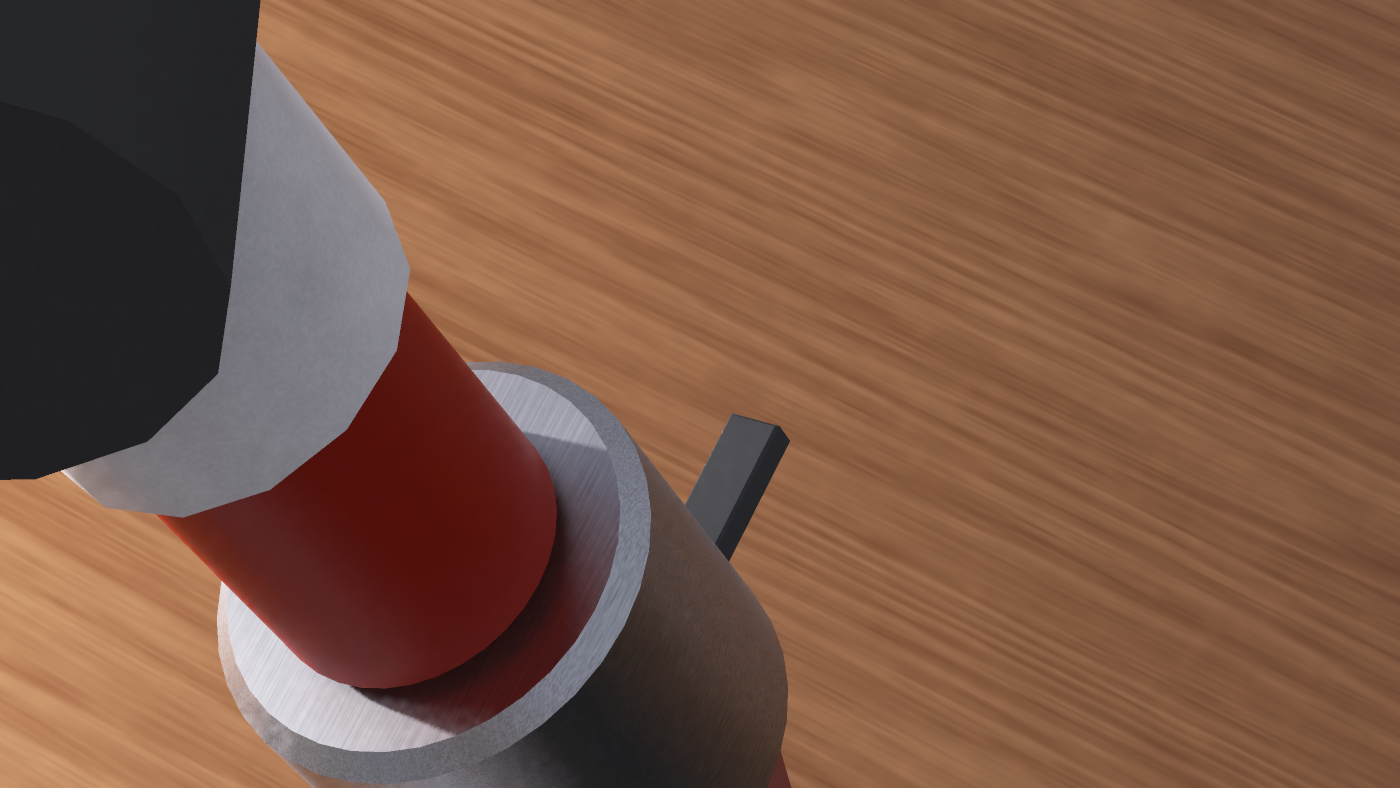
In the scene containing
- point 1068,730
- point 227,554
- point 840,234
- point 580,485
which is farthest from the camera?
point 840,234

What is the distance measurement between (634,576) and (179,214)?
145mm

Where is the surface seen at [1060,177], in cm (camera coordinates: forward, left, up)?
(104.1, -9.2, 5.5)

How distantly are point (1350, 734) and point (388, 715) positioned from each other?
0.40 metres

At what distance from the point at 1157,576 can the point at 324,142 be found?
46.4 centimetres

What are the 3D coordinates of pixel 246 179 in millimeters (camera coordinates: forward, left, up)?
(507, 56, 27)

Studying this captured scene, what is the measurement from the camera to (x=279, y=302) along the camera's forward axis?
1.702 ft

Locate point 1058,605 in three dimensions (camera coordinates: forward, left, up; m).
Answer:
(0.959, -0.084, -0.050)

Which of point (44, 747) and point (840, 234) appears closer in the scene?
point (44, 747)

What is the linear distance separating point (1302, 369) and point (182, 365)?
0.56m

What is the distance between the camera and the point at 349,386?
1.754 ft

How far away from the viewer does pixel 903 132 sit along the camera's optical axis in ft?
3.45

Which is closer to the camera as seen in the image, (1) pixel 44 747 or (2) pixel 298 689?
(2) pixel 298 689

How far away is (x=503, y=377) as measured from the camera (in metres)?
0.62

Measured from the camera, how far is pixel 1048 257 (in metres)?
1.02

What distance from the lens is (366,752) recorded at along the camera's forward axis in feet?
1.94

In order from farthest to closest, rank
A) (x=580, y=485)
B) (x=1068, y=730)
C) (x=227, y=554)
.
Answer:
1. (x=1068, y=730)
2. (x=580, y=485)
3. (x=227, y=554)

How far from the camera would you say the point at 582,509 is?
0.60m

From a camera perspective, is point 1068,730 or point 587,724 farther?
point 1068,730

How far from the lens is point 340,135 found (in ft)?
3.47

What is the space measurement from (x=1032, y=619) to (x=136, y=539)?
8.45 inches

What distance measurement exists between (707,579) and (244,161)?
13.6 cm

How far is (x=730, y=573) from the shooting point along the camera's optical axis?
0.63 metres
